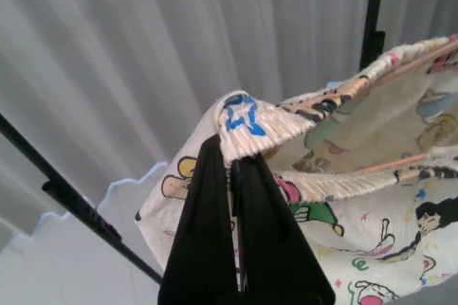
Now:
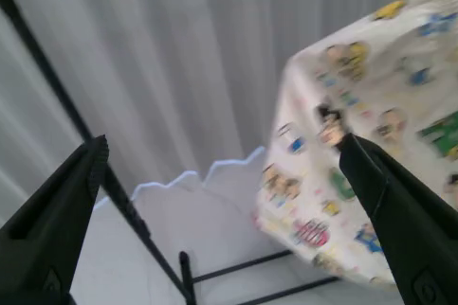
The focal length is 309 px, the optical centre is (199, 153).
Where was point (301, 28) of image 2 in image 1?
[251, 3]
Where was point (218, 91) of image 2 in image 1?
[176, 77]
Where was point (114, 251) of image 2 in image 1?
[93, 254]
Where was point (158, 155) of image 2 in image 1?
[125, 151]
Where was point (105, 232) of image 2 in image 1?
[82, 236]
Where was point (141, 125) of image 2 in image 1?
[102, 123]
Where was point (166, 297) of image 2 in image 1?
[151, 293]
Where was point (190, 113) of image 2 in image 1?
[150, 103]
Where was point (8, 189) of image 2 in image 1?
out of view
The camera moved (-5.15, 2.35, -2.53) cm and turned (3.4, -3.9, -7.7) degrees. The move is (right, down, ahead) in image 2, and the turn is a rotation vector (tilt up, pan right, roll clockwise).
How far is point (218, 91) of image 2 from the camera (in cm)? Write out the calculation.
Same point in image 1: (176, 77)
Lens distortion: small
Corrected for the turn = (176, 77) rotated by (-3.4, 3.9, 7.7) degrees = (206, 95)
Parallax in x = 206 - 218 = -12 px
Pixels from centre = 206 - 199 = 7 px
Depth = (focal length · move right - pixels from centre · move ahead) / parallax = (309 · (-5.15) - 7 · (-2.53)) / (-12) = (-1591.35 - (-17.71)) / (-12) = -1573.64 / (-12) = 131.1 cm
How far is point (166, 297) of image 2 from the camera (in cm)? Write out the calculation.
Same point in image 1: (151, 293)
Lens distortion: small
Corrected for the turn = (151, 293) rotated by (-3.4, 3.9, 7.7) degrees = (151, 308)
Parallax in x = 151 - 166 = -15 px
Pixels from centre = 151 - 199 = -48 px
Depth = (focal length · move right - pixels from centre · move ahead) / parallax = (309 · (-5.15) - (-48) · (-2.53)) / (-15) = (-1591.35 - 121.44) / (-15) = -1712.79 / (-15) = 114.2 cm
